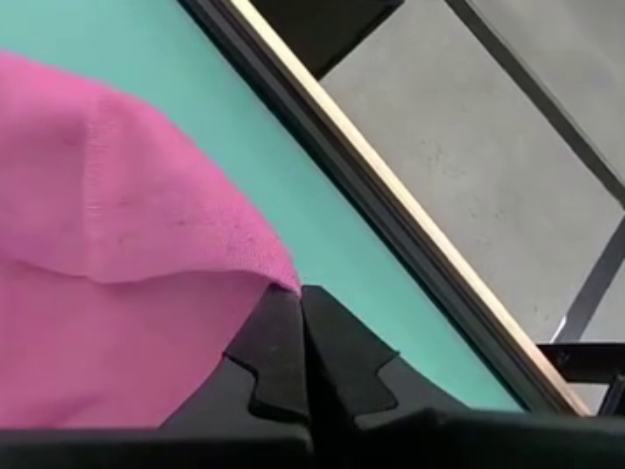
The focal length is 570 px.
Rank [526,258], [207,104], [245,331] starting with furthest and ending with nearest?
[526,258] → [207,104] → [245,331]

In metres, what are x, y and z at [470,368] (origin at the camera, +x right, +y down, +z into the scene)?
(0.099, 0.086, 0.388)

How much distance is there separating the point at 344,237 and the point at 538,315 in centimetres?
130.3

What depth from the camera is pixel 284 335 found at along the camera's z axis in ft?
0.271

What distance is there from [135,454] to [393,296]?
1.130 feet

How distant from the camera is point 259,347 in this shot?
0.255 feet

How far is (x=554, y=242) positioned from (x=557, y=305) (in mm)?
171

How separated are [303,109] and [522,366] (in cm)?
21.8

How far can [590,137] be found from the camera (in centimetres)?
178.2

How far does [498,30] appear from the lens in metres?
1.701

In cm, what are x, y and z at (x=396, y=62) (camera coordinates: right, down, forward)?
(21.3, -45.0, 151.1)

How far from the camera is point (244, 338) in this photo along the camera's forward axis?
0.267ft

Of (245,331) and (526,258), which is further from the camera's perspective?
(526,258)

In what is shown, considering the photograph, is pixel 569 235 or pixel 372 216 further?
pixel 569 235

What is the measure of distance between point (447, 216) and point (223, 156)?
1.194 metres

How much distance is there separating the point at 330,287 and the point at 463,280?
9.1 cm

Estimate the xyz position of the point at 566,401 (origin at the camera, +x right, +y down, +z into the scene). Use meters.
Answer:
(0.164, 0.109, 0.403)

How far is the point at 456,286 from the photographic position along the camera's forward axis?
1.251ft

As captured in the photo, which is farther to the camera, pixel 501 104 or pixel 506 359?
pixel 501 104

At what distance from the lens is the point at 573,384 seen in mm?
457

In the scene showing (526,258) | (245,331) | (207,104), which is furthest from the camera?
(526,258)

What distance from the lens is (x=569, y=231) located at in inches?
65.65

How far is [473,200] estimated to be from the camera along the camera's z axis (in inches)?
60.03
